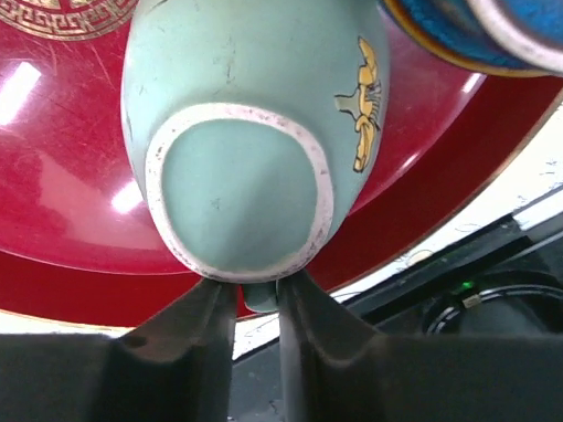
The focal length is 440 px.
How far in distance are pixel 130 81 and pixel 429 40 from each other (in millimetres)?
64

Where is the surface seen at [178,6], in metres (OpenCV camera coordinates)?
(-0.022, -0.043, 0.090)

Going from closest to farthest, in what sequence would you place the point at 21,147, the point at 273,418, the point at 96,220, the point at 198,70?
the point at 198,70 → the point at 21,147 → the point at 96,220 → the point at 273,418

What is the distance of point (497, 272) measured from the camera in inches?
7.51

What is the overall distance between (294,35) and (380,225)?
0.091 m

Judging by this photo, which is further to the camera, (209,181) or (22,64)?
(22,64)

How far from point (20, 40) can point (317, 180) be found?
4.39 inches

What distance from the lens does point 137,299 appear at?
18.9 centimetres

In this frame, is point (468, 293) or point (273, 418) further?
point (273, 418)

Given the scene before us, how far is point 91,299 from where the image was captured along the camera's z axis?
18.8 cm

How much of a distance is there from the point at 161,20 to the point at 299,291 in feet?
0.224

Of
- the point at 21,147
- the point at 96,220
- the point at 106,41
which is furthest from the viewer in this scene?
the point at 96,220

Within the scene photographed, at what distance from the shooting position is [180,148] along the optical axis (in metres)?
0.090

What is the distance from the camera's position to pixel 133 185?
168 mm

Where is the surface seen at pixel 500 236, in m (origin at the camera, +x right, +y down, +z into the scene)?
(0.092, 0.011, 0.185)

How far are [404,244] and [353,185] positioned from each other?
5.8 centimetres

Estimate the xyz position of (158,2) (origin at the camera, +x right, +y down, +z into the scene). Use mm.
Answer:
(-27, -46, 93)

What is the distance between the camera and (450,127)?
148 mm

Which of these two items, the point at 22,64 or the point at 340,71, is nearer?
the point at 340,71

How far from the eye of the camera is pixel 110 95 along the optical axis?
0.145 m

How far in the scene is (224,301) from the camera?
10.1 centimetres

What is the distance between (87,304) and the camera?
18.7 cm
